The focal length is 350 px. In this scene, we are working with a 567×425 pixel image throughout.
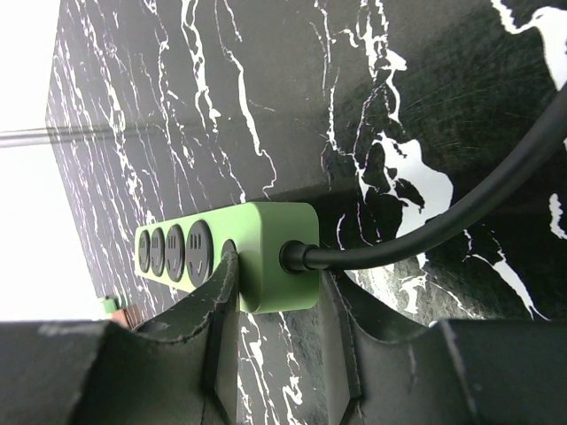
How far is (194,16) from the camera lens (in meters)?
0.223

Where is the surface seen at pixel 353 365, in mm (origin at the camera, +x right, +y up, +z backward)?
(15, -33, -76)

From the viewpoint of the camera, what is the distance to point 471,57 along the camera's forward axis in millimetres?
109

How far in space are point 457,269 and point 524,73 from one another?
0.068 metres

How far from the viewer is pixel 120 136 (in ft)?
1.296

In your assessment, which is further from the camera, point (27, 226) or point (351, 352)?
point (27, 226)

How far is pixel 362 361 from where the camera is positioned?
67 millimetres

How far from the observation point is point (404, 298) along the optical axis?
15.0cm

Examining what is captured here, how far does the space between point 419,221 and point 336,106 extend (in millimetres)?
62

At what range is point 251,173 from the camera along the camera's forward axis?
215 mm

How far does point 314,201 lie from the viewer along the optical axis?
17.9cm

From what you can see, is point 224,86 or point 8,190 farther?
point 8,190

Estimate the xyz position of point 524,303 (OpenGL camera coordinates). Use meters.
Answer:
(0.079, -0.029, -0.113)

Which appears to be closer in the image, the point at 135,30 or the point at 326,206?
the point at 326,206

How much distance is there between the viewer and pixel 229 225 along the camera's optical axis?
0.511ft

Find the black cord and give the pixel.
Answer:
(461, 212)

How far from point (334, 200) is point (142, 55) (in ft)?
0.781

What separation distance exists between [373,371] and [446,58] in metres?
0.104
